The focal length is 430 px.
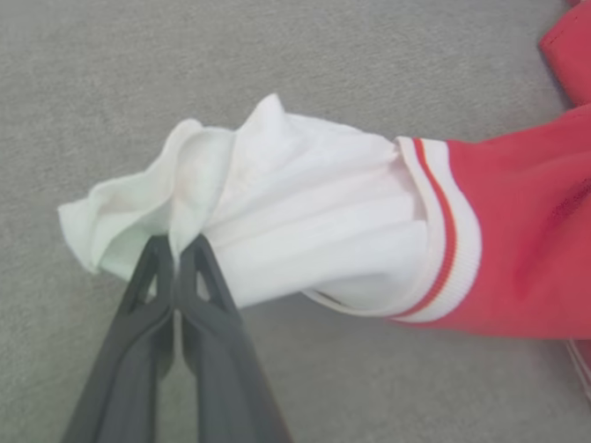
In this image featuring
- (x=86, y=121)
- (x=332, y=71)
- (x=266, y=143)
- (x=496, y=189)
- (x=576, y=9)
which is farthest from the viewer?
(x=576, y=9)

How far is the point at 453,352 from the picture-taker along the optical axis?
7.70 inches

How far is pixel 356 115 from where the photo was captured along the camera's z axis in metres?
0.24

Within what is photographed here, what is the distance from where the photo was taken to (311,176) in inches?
4.85

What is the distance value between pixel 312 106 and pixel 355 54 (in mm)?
57

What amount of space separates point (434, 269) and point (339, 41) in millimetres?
186

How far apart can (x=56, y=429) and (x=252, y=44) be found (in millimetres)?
218

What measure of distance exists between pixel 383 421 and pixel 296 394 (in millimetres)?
35

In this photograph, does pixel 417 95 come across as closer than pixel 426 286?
No

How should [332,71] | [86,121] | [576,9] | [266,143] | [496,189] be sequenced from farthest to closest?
[576,9], [332,71], [86,121], [496,189], [266,143]

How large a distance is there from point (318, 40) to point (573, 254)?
0.592 feet

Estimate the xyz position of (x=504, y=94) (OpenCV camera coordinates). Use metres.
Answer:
(0.121, -0.075, 0.285)

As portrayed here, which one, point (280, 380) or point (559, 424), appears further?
point (559, 424)

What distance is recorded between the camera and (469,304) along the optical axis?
0.461 ft

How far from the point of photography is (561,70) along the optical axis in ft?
1.00

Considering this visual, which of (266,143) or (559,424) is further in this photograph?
(559,424)

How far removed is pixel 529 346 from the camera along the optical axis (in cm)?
20.9

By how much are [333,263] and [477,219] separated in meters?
0.05

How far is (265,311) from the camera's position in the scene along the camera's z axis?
17.7cm

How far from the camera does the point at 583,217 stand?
15.8 centimetres

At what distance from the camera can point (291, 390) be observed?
167 millimetres

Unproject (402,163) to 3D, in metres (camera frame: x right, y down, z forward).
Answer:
(0.032, -0.018, 0.143)

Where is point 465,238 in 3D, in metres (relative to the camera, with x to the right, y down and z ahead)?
(0.047, 0.005, 0.137)
